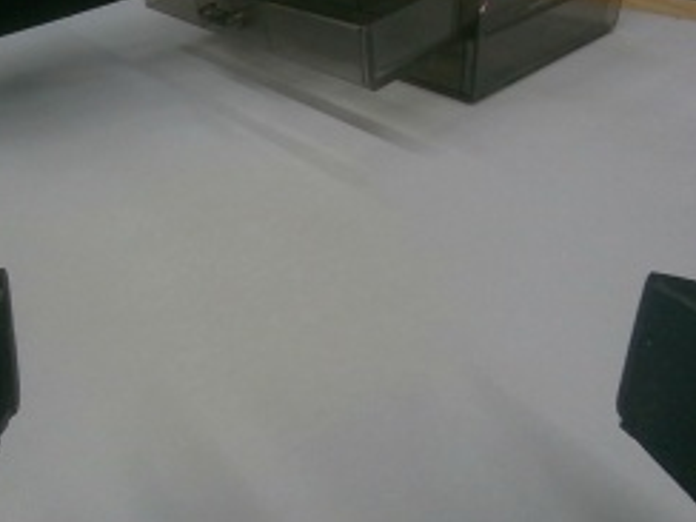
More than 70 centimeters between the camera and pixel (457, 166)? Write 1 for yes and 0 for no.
0
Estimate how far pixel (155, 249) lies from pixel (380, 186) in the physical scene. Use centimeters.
10.3
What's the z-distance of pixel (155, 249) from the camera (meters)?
0.254
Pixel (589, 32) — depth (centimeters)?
37.8
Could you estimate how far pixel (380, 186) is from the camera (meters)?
0.283
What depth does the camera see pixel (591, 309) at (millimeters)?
219
